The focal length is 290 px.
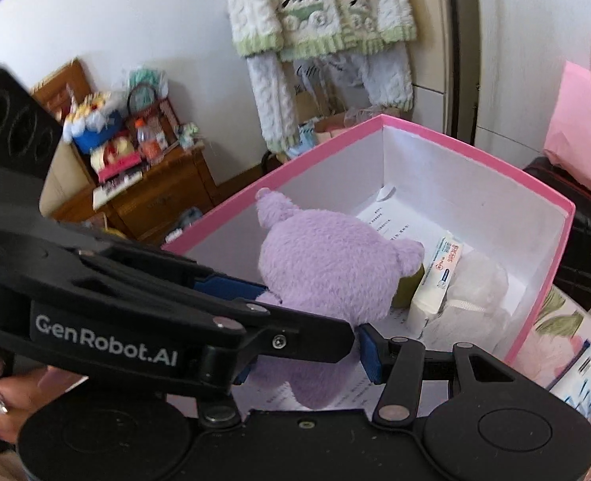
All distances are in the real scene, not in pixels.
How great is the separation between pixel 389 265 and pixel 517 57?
2.648ft

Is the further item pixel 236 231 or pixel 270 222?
pixel 236 231

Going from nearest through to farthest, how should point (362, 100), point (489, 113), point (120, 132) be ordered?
point (489, 113) < point (120, 132) < point (362, 100)

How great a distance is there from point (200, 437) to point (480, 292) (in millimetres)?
210

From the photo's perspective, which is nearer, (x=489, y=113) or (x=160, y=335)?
(x=160, y=335)

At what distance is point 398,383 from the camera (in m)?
0.065

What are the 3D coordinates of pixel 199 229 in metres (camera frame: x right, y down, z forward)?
(-0.071, -0.009, 0.209)

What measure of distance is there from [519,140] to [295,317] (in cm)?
90.4

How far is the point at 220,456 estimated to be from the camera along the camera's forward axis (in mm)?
42

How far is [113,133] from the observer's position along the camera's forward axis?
93.6 centimetres

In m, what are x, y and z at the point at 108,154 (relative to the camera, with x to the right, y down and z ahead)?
(-0.719, -0.342, 0.935)

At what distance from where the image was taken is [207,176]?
3.492 feet

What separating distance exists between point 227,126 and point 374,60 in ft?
2.561

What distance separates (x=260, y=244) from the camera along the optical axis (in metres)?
0.255

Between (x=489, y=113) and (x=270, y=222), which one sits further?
(x=489, y=113)

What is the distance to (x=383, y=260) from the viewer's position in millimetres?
142

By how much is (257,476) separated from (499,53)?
920mm

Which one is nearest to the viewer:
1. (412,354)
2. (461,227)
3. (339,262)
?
(412,354)

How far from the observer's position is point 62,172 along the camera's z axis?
2.934 feet

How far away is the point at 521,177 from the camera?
0.596ft

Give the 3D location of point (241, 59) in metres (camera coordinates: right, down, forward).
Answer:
(-0.262, -0.861, 1.195)

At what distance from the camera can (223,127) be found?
1.358 meters

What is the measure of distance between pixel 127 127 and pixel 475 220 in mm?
1199
